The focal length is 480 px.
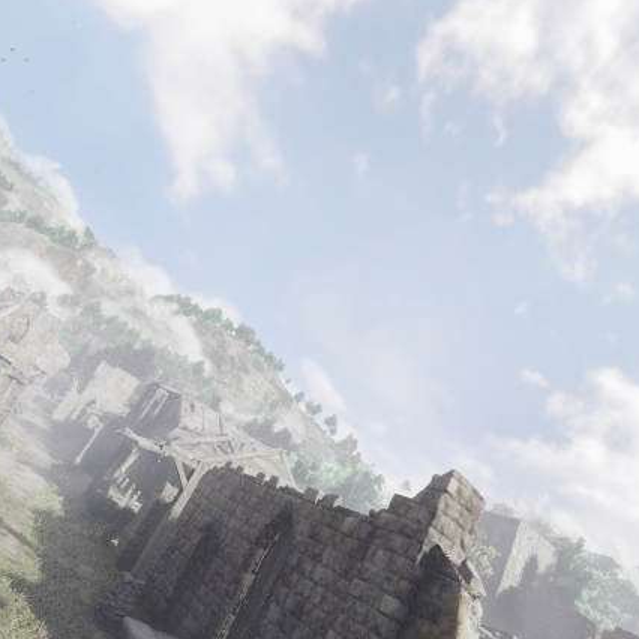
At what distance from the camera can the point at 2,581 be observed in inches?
417

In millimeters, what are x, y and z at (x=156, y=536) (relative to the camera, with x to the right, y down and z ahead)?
(-4662, 6265, 13357)

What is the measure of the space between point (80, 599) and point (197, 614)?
3.21m

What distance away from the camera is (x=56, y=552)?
15.9 m

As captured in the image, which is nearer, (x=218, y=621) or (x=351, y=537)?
(x=351, y=537)

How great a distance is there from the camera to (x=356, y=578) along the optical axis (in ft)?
31.2

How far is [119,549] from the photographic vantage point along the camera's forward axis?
19299 millimetres

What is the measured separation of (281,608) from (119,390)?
6962 cm

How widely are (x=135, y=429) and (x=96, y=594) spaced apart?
38.6 m

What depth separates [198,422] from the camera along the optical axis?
44919mm

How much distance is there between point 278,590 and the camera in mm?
11453

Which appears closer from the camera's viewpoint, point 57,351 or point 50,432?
point 50,432

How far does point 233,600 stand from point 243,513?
2.58 m

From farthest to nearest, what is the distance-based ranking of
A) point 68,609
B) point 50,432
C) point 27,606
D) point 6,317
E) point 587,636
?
point 50,432
point 6,317
point 587,636
point 68,609
point 27,606

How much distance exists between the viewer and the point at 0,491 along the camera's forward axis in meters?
19.6

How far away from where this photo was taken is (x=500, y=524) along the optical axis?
3570 cm

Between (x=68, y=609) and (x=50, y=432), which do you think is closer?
(x=68, y=609)

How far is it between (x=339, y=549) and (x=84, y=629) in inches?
260

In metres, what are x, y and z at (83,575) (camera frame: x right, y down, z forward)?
(-7.47, 8.14, 14.66)

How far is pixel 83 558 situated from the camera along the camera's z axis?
657 inches

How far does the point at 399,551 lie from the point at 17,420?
55.2 meters

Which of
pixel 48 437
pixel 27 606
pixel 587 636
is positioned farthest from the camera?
pixel 48 437

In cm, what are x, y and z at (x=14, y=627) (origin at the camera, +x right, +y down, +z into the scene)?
(-604, 614, 911)
